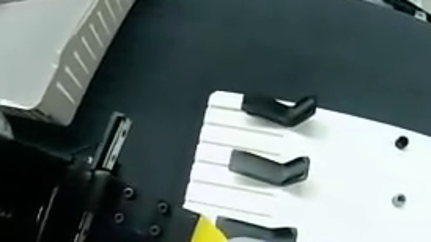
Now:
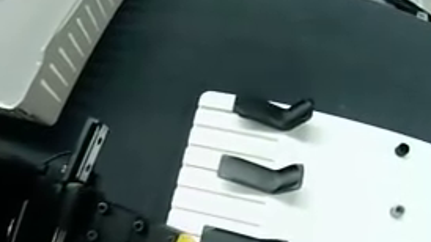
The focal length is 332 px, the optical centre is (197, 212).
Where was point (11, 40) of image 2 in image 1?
[23, 45]
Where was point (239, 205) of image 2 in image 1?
[250, 197]
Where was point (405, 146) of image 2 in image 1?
[404, 139]
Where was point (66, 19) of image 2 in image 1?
[80, 24]
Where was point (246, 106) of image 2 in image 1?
[253, 104]
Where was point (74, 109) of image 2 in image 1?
[89, 110]
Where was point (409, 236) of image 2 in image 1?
[411, 223]
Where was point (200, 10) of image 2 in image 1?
[207, 14]
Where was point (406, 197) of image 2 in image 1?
[407, 187]
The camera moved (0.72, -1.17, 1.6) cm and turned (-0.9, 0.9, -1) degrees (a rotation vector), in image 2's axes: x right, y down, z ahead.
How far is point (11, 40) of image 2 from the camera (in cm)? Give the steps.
In image 1: (23, 45)
Lens distortion: too large to triangulate
Depth by eye ≈ 38.3 cm
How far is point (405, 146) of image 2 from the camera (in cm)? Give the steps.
In image 1: (404, 139)
Lens distortion: too large to triangulate
Depth by eye ≈ 26.4 cm
